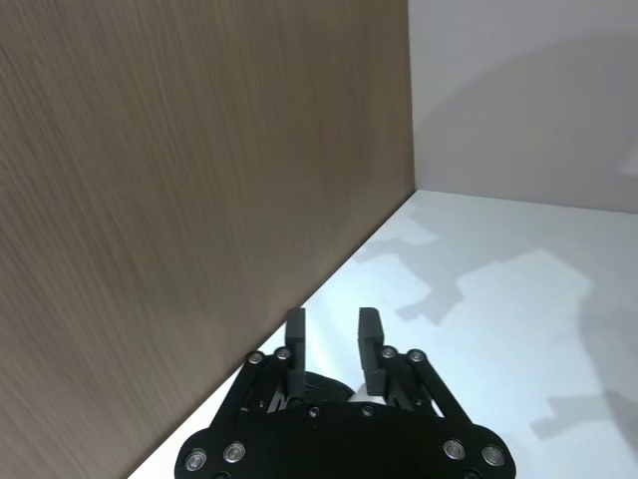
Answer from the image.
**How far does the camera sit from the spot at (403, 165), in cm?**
71.8

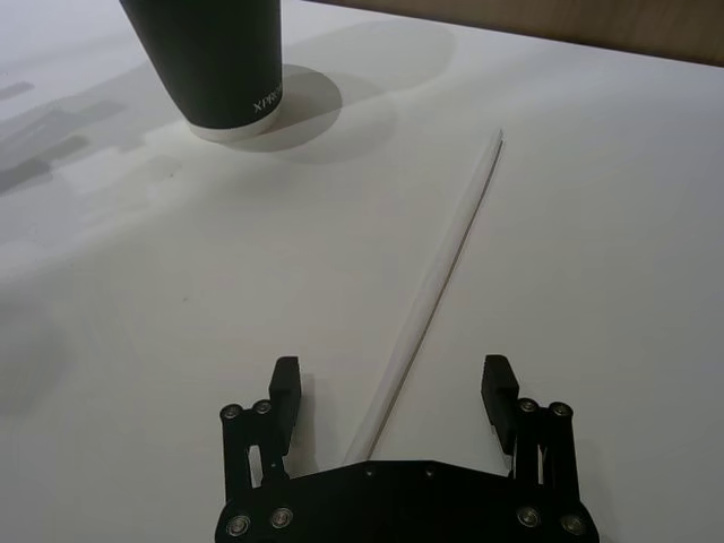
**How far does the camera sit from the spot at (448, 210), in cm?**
24.4

